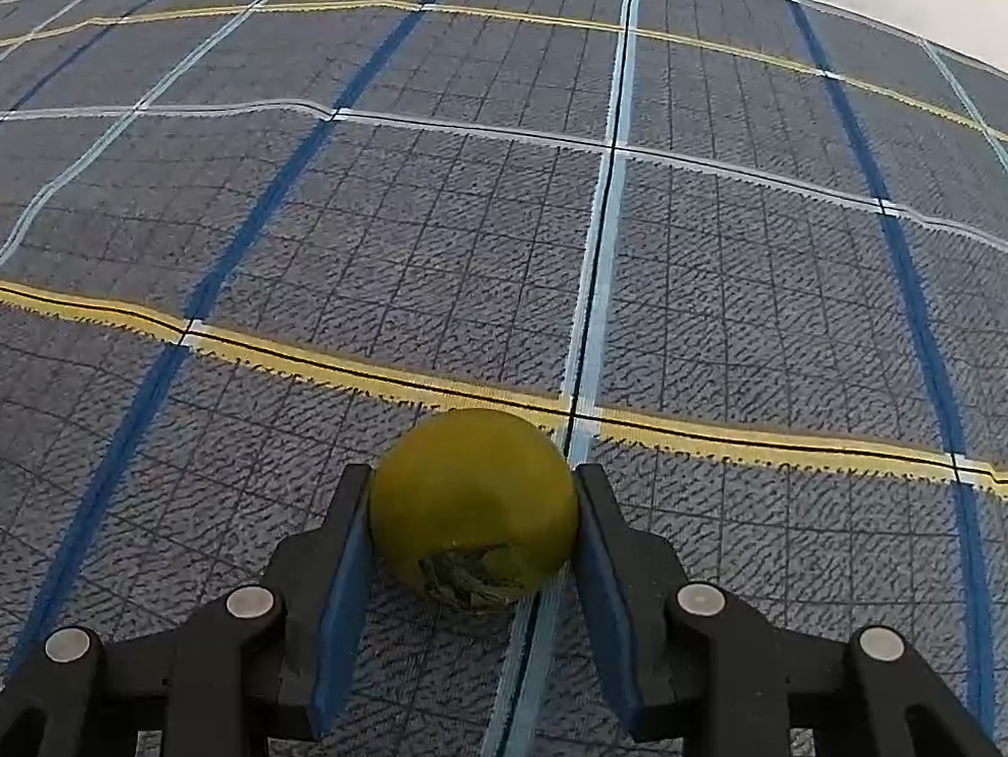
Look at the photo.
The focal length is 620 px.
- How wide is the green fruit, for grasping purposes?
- 0.035 m
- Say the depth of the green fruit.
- 0.097 m
